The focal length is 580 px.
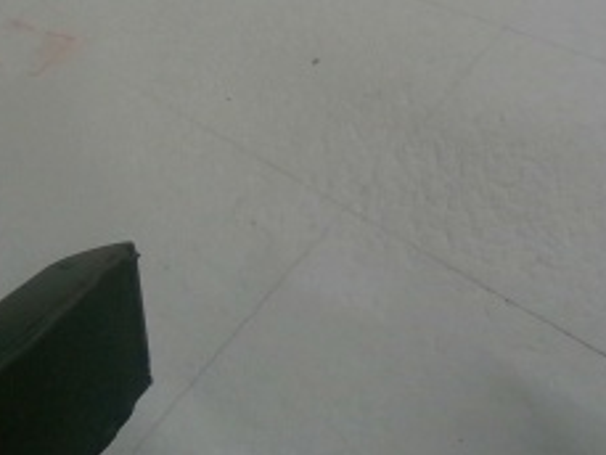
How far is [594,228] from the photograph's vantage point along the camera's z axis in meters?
0.15

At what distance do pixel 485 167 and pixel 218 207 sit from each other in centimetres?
8.3

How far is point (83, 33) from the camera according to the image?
0.25m

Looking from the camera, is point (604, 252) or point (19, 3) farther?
point (19, 3)

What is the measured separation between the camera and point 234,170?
0.19 meters

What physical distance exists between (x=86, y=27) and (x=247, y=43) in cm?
7.6

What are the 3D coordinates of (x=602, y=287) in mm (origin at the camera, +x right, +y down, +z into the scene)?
(77, 15, 140)

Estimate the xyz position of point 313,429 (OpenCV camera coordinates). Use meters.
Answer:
(0.003, 0.049, 0.140)

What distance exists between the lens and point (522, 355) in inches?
5.35

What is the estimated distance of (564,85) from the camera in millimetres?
178

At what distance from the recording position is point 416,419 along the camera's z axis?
0.442 ft

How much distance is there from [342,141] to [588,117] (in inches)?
3.06

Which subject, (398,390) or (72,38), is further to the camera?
(72,38)

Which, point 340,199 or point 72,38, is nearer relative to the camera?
point 340,199

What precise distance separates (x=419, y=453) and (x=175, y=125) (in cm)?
13.7

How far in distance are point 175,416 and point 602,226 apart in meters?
0.12

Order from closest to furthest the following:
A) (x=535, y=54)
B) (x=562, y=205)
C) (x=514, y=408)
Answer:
1. (x=514, y=408)
2. (x=562, y=205)
3. (x=535, y=54)

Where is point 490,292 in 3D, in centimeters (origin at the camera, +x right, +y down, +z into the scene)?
(5.0, 1.7, 14.7)

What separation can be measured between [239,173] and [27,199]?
0.07 metres

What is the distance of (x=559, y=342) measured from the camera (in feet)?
0.44

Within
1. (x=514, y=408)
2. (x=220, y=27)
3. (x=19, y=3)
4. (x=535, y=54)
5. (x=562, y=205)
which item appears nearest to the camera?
(x=514, y=408)

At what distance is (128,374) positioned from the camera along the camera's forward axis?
8.6 cm

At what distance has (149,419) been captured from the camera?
0.498 ft
